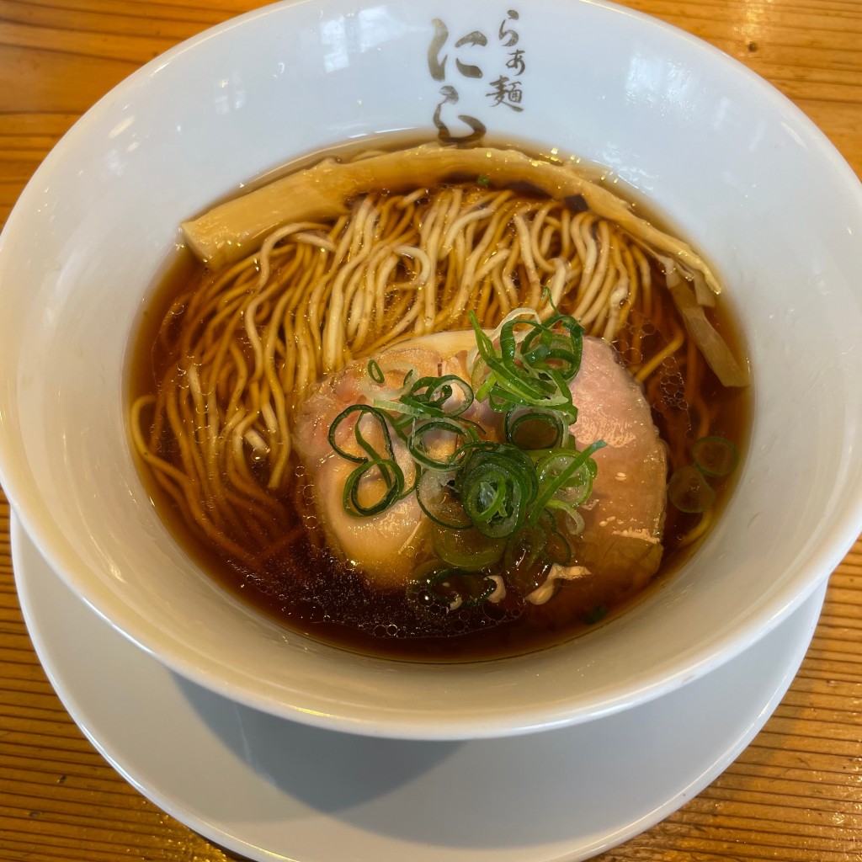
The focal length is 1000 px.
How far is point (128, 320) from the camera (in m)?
0.21
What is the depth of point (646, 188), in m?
0.23
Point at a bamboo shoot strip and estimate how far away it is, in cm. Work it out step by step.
Pixel: (406, 174)
Edge pixels: (182, 226), (682, 243)
Span in the image = √((682 − 182)² + (243 − 226)²) = 500 px
Physical span ≈ 11.8 cm
Depth = focal length × physical span / span in the image = 1000 × 11.8 / 500 = 23.6 cm
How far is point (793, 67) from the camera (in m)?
0.27
